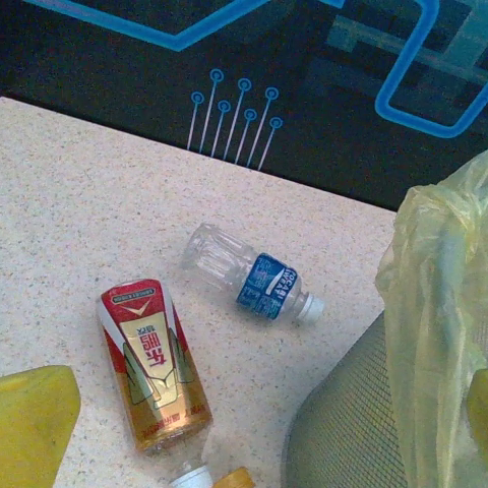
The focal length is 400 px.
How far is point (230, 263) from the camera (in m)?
0.415
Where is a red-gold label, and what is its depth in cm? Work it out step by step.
Position in the image: (159, 381)
Edges: (130, 283), (175, 437)
Size in the image = sqrt((175 - 130)^2 + (437 - 283)^2) = 160 px
True size: about 13.6 cm
Distance = focal length * true size / size in the image = 400 * 13.6 / 160 = 34.0 cm
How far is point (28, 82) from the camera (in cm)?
53.1
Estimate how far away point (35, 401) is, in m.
0.078
